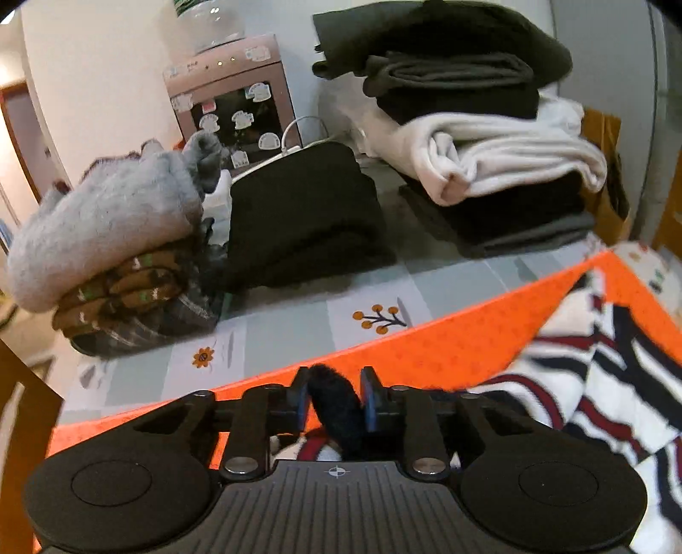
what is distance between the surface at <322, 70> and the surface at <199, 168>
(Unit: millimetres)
199mm
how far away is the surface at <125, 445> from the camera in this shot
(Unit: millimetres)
58mm
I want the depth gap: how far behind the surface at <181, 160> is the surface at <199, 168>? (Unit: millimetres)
60mm
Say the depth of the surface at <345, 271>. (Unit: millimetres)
374mm
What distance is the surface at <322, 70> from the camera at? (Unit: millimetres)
325mm
